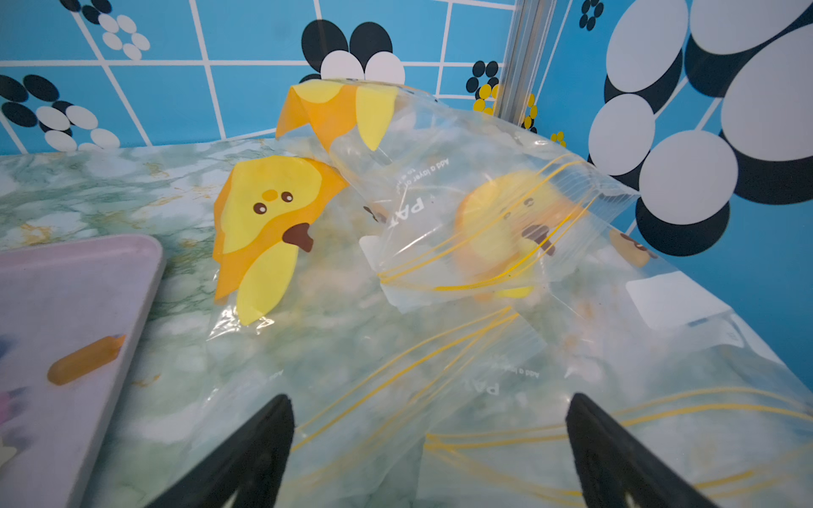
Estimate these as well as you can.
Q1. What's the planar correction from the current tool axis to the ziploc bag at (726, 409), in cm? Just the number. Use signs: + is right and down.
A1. (19.1, 7.7)

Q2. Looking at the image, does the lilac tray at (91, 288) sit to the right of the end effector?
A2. No

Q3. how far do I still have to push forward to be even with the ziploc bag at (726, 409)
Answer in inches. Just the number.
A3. 2.2

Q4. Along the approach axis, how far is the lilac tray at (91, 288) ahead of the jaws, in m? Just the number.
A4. 0.095

